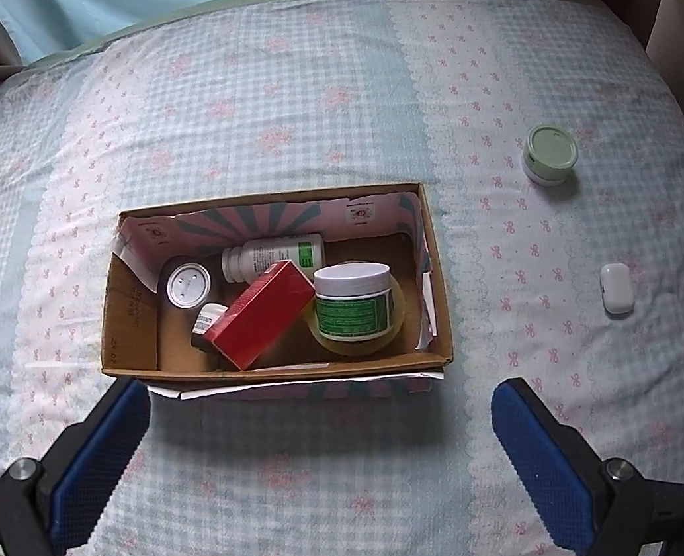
Give the pixel coordinates of the white-lidded green-label jar. If something is missing from the image, reply skip.
Answer: 353,302
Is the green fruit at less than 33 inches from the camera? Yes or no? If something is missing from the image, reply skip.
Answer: skip
Where in the image can you see the red carton? If something is missing from the image, reply skip.
Answer: 260,324
